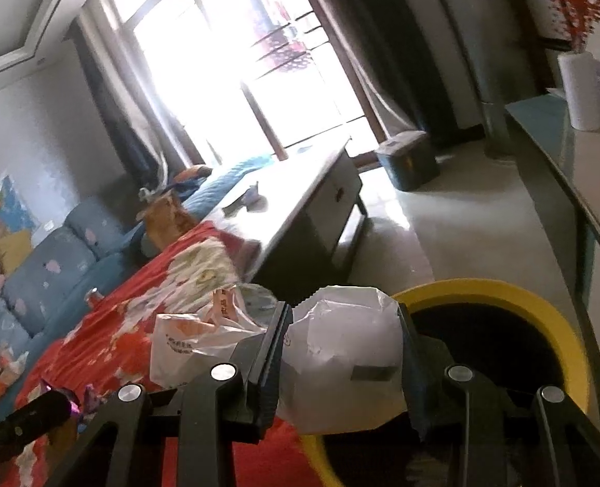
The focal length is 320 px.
Give me the range from the camera to the spot at pixel x=443, y=58. Roughly is fine. Tell me briefly. The spot at pixel x=443, y=58 sits about 1.47 m away.
Report the point-to-point distance between the spot at pixel x=237, y=45 and the spot at pixel x=439, y=292. Roughly is fine. Tell me briefly. roughly 2.48 m
The crumpled white paper bag at x=344, y=363 or the coffee table at x=303, y=199: which one is farther away from the camera? Tell me briefly. The coffee table, it's more distant.
In this picture, how far from the camera is the spot at pixel x=336, y=99? Roughly is fine. Tell me briefly. Approximately 2.14 m.
I want to know how far the spot at pixel x=550, y=348 is from the camera. Roughly is fine. Tell me briefly. I'd estimate 0.21 m.
How much more distant than the spot at pixel x=434, y=319 is the spot at pixel x=252, y=177? Roughly is fine. Tell me briefly. Around 1.42 m deeper.
Of the spot at pixel x=439, y=292 and the spot at pixel x=237, y=45, which has the smaller depth? Tell me briefly. The spot at pixel x=439, y=292 sits closer.
